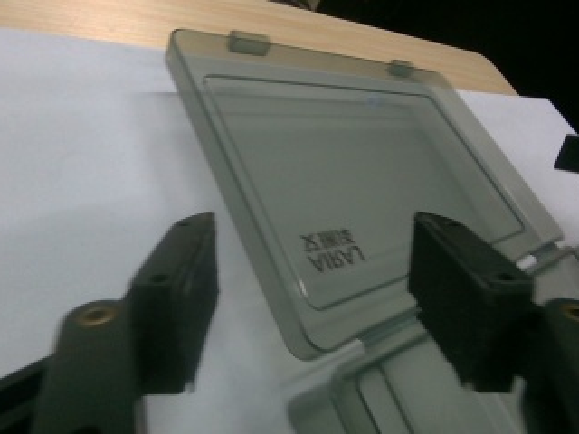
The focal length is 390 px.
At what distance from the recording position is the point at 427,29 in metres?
1.18

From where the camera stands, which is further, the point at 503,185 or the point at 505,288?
the point at 503,185

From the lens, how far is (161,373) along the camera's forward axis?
68 mm

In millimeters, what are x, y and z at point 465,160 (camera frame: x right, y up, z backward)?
(129, 42, -292)

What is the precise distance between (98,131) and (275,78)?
4.34 inches

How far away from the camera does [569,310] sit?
7.0 centimetres

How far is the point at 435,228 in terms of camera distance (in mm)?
91

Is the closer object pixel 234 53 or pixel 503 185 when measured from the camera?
pixel 234 53

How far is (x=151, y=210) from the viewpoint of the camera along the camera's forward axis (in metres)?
0.14

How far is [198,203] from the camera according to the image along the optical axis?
153 mm

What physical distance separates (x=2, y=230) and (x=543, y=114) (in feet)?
1.75

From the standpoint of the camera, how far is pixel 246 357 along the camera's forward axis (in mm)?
132

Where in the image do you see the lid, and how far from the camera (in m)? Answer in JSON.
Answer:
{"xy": [364, 181], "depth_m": 0.215}

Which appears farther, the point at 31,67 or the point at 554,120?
the point at 554,120

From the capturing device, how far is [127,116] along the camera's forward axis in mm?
158

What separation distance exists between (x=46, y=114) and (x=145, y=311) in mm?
110

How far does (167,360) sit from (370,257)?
13.0 centimetres

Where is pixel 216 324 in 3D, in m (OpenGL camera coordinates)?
(-0.025, -0.037, -0.132)
